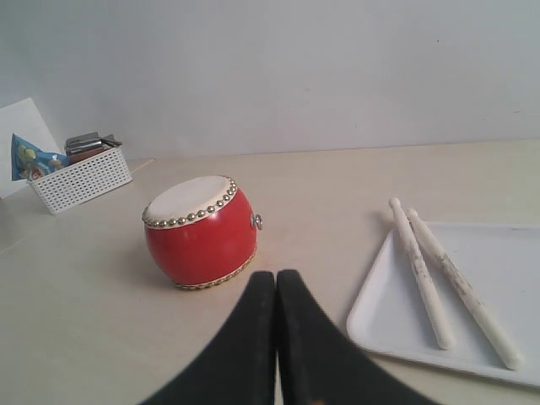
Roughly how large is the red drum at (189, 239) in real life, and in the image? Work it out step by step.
Real span ≈ 13.6 cm
Edge pixels: (156, 262), (248, 201)
Apparent span = √((248 − 156)² + (262 − 201)²) = 110 px
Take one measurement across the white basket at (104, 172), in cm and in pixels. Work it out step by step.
Real span ≈ 9.4 cm
Edge pixels: (74, 163), (89, 199)
Apparent span = √((89 − 74)² + (199 − 163)²) = 39 px
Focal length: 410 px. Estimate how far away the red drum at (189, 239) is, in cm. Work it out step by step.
Depth = focal length × real span / apparent span = 410 × 13.6 / 110 = 50.7 cm
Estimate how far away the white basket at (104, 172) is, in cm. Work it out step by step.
Depth = focal length × real span / apparent span = 410 × 9.4 / 39 = 98.8 cm
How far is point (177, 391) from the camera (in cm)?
6.4
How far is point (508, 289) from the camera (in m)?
0.376
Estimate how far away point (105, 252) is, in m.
0.706
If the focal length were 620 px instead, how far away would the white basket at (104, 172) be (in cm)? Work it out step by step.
Depth = focal length × real span / apparent span = 620 × 9.4 / 39 = 149.4 cm
